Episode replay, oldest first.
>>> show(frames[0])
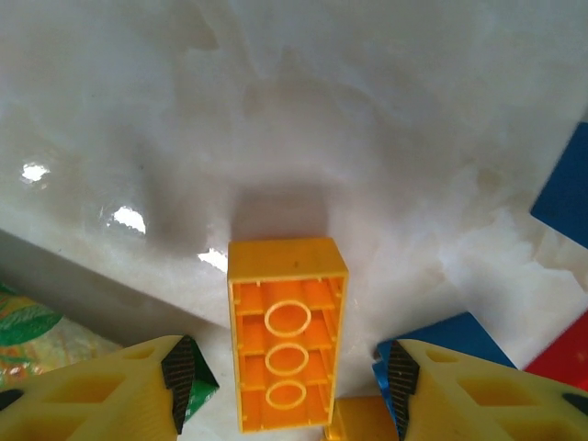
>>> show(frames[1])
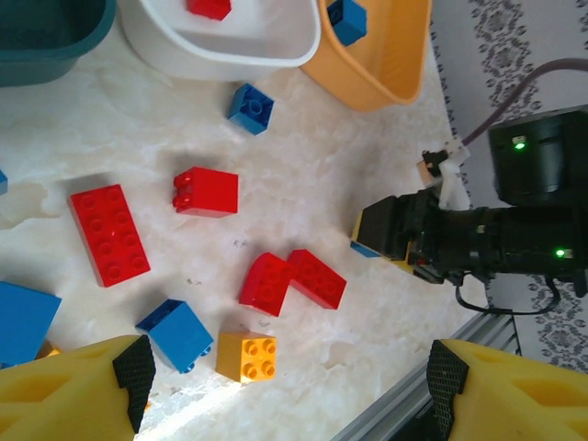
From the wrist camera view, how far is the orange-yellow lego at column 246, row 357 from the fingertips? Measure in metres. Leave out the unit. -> 0.189
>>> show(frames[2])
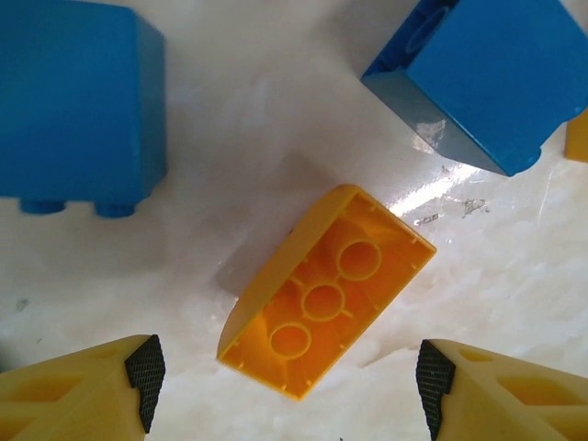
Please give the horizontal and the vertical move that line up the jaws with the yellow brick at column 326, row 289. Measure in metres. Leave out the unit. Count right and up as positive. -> [0.010, 0.007]
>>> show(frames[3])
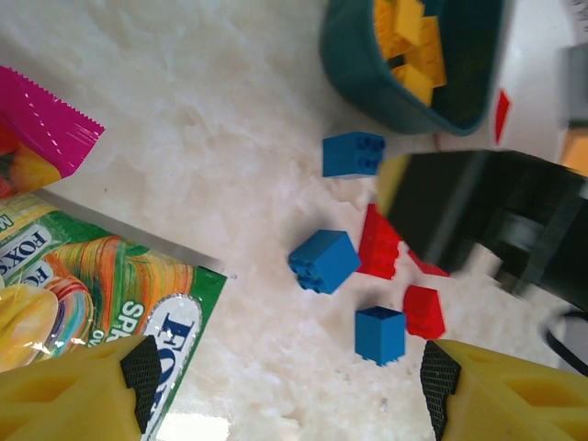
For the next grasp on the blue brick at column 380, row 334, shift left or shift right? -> right
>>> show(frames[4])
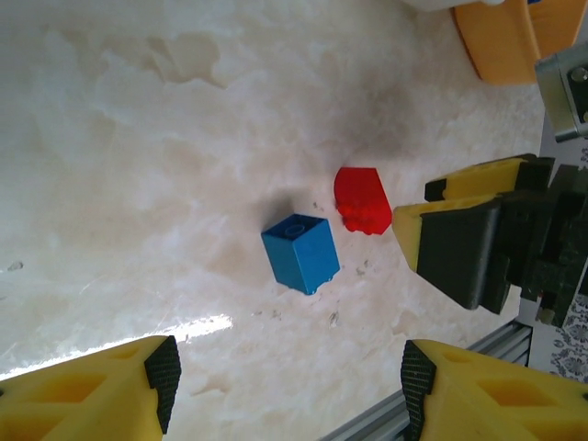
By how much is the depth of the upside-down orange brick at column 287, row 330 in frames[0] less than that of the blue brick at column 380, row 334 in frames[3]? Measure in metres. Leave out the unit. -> 0.199
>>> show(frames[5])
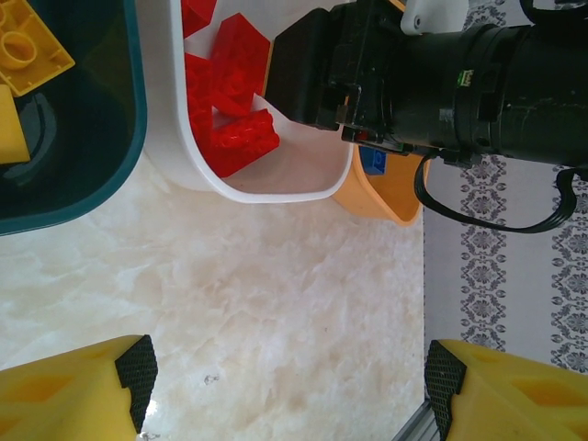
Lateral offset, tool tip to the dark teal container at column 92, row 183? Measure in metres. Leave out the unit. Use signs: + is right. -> -0.083
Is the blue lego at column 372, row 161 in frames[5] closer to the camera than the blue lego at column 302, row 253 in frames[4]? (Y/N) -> N
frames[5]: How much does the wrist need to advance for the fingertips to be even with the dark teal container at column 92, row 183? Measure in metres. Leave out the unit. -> 0.072
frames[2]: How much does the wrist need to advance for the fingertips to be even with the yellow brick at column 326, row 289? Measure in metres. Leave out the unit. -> 0.018
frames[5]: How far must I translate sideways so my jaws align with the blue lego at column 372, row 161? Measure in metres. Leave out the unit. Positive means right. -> 0.091
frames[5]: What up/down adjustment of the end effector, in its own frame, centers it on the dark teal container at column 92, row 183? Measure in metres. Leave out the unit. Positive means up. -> 0.021
